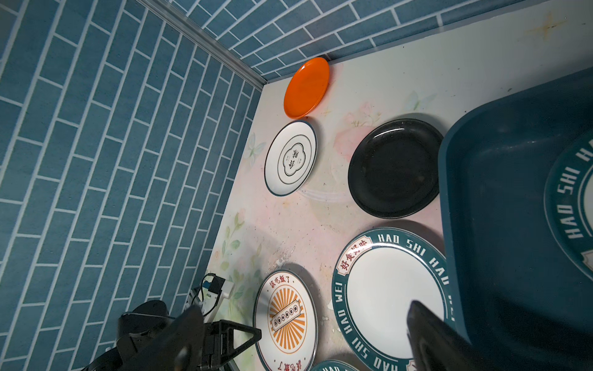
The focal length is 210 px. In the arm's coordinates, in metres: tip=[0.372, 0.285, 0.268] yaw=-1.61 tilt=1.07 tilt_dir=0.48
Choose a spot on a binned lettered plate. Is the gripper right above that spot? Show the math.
Binned lettered plate: pixel (285, 318)
Spot straight below the gripper: (431, 296)
Error right in the image ≈ -0.273 m
Error up in the image ≈ -0.043 m
Image right, in the arm's axes = (cos(yaw), sin(yaw)) = (cos(-1.61), sin(-1.61)) = (-0.039, -0.999)
Image up, in the arm's axes = (-sin(yaw), cos(yaw)) = (0.999, -0.039)
Move = error right × image right + error up × image up = -0.273 × (-0.039, -0.999) + (-0.043) × (0.999, -0.039) = (-0.032, 0.274) m
Target = tip + move = (0.372, 0.285) + (-0.032, 0.274) = (0.340, 0.559) m
Length of the move = √((-0.032)² + 0.274²) = 0.276 m
Lined up (within 0.02 m)? 0.276 ≥ 0.02, so no
